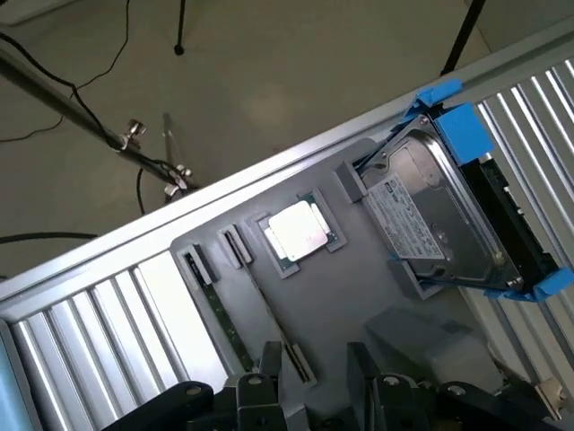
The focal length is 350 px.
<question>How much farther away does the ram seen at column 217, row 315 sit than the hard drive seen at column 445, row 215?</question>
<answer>8 cm</answer>
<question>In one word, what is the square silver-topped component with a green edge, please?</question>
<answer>Processor</answer>
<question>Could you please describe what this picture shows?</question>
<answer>A robot gripper is above a grey tray holding computer parts, including a hard drive and a processor chip, on a ribbed metal table.</answer>
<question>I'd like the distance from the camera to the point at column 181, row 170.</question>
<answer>80 cm</answer>
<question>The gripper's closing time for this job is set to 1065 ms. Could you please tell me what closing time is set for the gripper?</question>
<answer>The gripper's closing time is set to 1065 ms.</answer>
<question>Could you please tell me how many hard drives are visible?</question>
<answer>One hard drive</answer>
